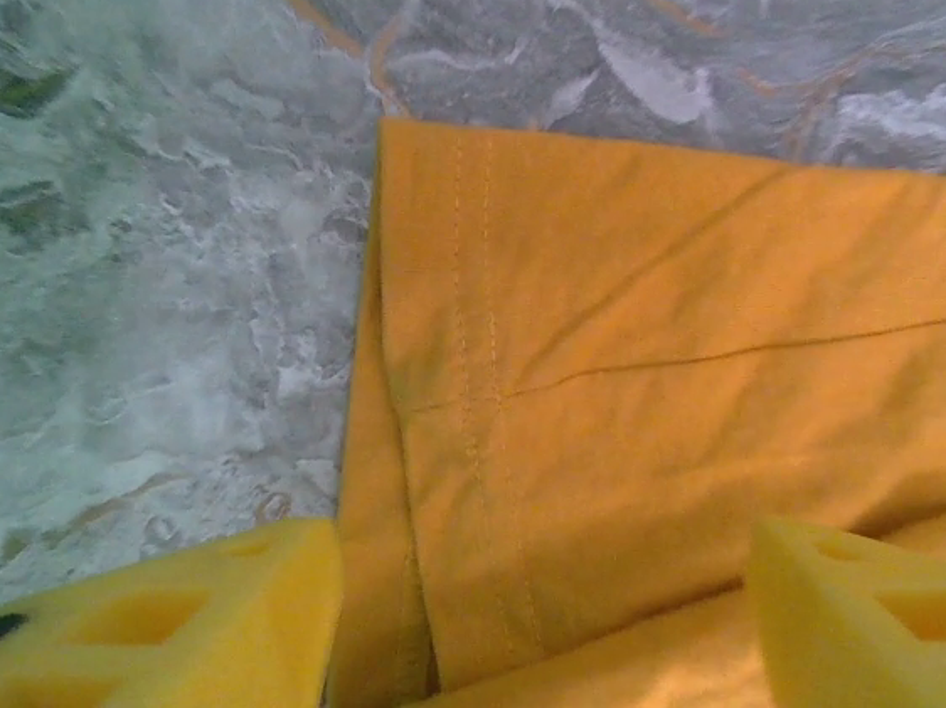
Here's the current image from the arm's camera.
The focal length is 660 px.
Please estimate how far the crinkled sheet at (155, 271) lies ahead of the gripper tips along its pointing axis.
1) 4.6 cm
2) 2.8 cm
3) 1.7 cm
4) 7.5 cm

1) 4.6 cm

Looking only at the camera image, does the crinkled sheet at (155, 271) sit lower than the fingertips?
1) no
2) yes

1) no

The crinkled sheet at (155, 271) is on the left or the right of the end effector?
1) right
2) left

2) left

